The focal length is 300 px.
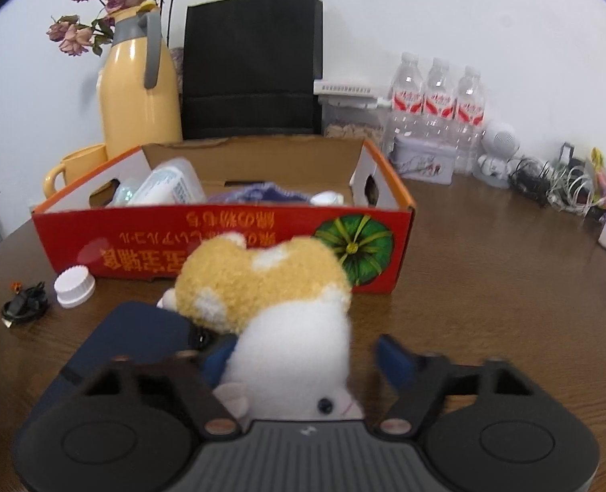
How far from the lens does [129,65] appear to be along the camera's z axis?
0.34m

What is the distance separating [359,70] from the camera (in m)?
0.52

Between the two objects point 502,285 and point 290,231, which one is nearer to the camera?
point 290,231

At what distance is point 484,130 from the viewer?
477 mm

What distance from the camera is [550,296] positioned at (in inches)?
8.39

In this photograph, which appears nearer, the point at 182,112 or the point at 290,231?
the point at 290,231

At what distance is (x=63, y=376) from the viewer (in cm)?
11.0

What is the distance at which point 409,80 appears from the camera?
48.1cm

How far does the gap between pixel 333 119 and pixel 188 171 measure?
11.97 inches

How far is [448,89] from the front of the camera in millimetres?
470

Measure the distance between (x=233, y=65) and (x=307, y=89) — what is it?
0.480 ft

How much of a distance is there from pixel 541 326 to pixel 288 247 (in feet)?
0.71

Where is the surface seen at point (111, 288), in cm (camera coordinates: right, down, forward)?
(-16.5, 3.3, 21.5)

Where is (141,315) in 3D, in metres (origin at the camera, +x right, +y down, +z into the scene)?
(-0.095, 0.039, 0.153)

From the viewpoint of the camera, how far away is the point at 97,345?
5.16 inches

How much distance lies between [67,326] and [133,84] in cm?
36.3

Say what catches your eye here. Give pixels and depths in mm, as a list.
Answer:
- red cardboard box (218,221): 188 mm
- tin (424,159): 452 mm
- plastic container (165,184): 218 mm
- dark blue case (140,336): 140 mm

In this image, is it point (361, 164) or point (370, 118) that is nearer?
point (361, 164)
